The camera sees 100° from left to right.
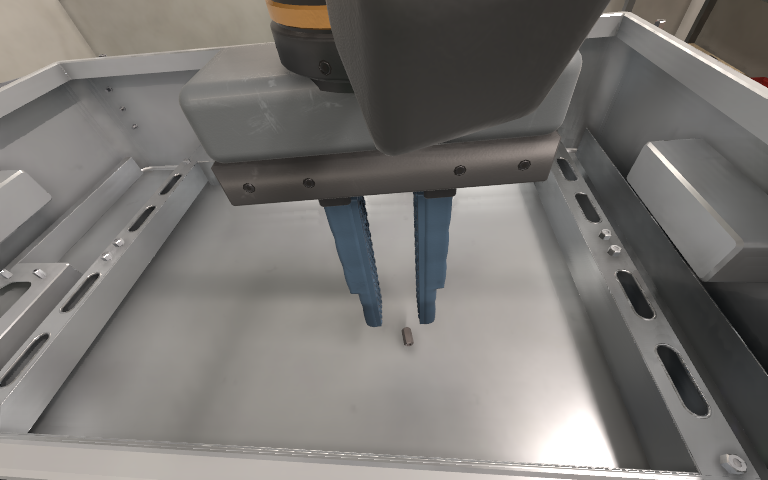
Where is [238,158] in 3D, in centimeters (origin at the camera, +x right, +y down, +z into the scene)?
(-5.3, -3.0, 11.7)

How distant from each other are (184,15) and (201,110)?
11.600 ft

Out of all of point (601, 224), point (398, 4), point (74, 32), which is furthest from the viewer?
point (74, 32)

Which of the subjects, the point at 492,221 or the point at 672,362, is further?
the point at 492,221

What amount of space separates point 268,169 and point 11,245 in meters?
0.411

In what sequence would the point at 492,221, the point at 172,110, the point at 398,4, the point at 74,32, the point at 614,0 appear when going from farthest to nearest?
1. the point at 74,32
2. the point at 614,0
3. the point at 172,110
4. the point at 492,221
5. the point at 398,4

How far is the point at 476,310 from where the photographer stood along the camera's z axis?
281mm

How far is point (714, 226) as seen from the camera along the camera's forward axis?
19.6cm

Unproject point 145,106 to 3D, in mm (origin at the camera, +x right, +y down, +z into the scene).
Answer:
(-313, -175, 422)

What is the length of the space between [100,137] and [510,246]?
0.542 metres

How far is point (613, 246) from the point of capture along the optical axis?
0.255 m

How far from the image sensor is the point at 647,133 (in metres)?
0.307

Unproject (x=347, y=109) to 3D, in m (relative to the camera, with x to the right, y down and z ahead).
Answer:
(-0.012, -0.042, 0.104)

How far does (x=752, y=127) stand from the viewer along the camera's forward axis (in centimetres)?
18.2

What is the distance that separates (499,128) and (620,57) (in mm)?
346

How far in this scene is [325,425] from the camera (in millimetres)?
230

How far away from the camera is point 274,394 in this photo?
0.813ft

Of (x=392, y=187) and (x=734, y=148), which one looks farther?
(x=734, y=148)

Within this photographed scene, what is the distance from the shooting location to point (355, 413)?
233 millimetres

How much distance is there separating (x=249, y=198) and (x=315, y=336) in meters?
0.178

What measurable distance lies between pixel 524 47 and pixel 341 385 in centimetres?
25.7

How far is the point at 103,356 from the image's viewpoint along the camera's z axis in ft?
0.930

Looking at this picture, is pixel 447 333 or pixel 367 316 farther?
pixel 447 333
